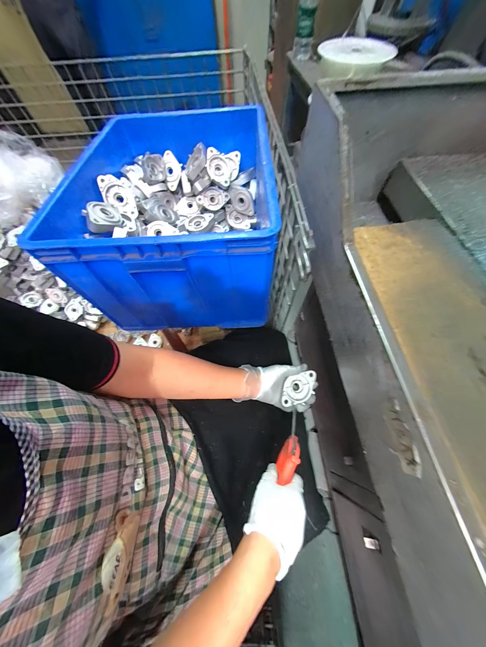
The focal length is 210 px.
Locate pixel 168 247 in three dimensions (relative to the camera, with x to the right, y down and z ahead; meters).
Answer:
(-0.116, -0.118, 0.331)

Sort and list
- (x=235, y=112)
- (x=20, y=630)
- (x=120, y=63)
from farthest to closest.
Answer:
(x=120, y=63)
(x=235, y=112)
(x=20, y=630)

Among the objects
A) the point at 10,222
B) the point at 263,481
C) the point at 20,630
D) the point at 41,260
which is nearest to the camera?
the point at 20,630

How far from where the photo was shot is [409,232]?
386mm

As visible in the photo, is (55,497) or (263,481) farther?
(263,481)

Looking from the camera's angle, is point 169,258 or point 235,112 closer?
point 169,258

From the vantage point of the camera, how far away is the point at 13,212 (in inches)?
36.33

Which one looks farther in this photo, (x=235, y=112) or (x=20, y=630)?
(x=235, y=112)

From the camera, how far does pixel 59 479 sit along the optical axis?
0.17 meters

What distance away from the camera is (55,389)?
0.666 feet

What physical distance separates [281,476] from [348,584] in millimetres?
846

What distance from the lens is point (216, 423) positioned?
1.438 feet

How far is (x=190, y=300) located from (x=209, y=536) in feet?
1.41

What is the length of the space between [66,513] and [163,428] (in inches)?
8.11

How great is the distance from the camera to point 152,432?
350 mm

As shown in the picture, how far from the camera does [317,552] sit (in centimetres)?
81.9

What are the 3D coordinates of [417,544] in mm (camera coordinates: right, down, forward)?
(197, 250, 240)

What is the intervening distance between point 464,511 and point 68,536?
33.8 centimetres

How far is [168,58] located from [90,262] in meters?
0.92

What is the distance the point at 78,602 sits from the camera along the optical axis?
6.86 inches

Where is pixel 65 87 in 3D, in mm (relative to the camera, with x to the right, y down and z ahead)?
(-661, -881, 796)

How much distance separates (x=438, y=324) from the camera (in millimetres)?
293

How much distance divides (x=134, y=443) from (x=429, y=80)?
816mm
